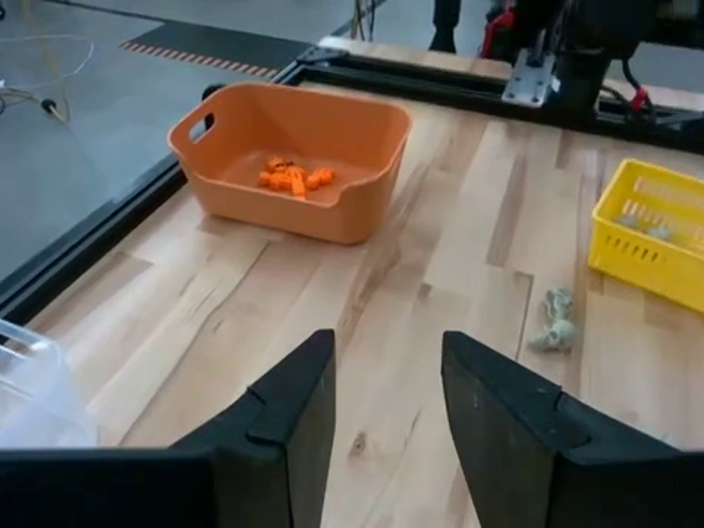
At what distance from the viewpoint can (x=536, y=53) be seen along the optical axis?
68.5 centimetres

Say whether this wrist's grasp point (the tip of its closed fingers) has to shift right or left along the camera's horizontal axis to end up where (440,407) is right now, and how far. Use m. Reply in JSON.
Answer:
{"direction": "right", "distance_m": 0.051}

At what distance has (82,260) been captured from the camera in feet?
1.32

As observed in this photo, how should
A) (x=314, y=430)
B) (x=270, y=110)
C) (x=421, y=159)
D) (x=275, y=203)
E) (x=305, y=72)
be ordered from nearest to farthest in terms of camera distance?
(x=314, y=430), (x=275, y=203), (x=270, y=110), (x=421, y=159), (x=305, y=72)

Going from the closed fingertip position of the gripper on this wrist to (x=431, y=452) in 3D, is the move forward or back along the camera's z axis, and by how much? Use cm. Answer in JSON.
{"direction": "forward", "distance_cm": 18.7}

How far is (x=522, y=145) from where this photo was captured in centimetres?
56.4

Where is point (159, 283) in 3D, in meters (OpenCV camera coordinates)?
(-0.162, 0.017, 0.397)

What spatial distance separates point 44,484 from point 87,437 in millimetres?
315

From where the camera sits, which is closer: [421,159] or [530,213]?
[530,213]

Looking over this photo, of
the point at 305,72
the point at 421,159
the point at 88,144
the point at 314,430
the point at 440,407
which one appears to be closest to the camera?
the point at 314,430

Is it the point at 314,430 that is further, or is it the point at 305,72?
the point at 305,72

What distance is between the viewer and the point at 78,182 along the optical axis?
1.94 metres

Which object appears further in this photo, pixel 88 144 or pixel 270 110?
pixel 88 144

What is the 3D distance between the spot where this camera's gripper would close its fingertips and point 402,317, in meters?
0.27

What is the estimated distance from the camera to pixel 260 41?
3.04 metres

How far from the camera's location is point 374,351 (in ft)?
1.15

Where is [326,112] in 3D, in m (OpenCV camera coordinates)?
(-0.026, -0.155, 0.485)

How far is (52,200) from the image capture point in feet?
6.11

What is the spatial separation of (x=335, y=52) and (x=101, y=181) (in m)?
1.60

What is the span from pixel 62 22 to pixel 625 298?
13.294 feet

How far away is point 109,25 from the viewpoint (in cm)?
324.7

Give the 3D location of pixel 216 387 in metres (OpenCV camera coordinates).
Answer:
(-0.094, 0.086, 0.328)

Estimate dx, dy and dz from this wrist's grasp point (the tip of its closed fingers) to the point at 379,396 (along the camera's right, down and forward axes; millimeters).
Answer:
(9, 71, 215)

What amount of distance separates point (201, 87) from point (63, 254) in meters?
2.44

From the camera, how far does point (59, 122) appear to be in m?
2.31
